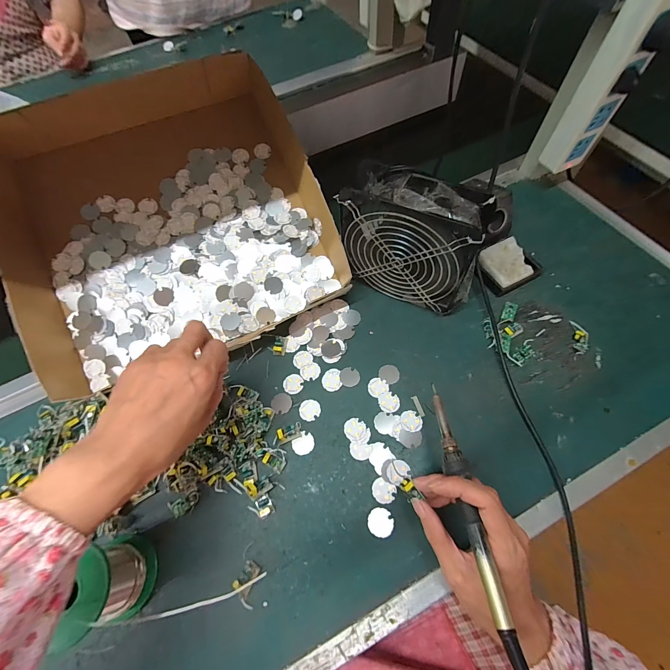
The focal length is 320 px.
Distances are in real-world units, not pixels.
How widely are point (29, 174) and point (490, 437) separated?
0.651 metres

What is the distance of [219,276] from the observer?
0.417m

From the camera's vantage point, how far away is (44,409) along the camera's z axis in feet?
1.254

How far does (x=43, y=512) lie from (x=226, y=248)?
1.095ft

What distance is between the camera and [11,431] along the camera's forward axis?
401mm

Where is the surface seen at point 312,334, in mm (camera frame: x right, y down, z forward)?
(-29, -1, 412)

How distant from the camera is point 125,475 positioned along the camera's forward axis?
0.203 metres

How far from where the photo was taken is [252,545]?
12.37 inches

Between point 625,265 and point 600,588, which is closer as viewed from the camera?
point 625,265

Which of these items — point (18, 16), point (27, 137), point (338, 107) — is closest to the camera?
point (27, 137)

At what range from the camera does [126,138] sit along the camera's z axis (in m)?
0.460

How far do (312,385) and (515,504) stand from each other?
243 mm

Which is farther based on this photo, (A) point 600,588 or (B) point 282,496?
(A) point 600,588

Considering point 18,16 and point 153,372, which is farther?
point 18,16

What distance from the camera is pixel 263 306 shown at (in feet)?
1.359

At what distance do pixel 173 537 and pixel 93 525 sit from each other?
170 millimetres

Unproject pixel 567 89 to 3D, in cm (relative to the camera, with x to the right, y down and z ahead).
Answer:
(29.2, -30.8, 39.9)

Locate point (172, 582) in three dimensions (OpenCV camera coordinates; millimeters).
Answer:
(-158, 240, 309)

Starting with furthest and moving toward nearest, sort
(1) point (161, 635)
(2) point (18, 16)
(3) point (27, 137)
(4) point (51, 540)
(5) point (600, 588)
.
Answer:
(5) point (600, 588) > (2) point (18, 16) > (3) point (27, 137) > (1) point (161, 635) > (4) point (51, 540)

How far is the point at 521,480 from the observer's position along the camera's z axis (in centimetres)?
32.4

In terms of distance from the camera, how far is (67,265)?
41.2 centimetres

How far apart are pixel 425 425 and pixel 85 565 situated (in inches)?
12.90

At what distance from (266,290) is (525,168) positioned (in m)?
0.451
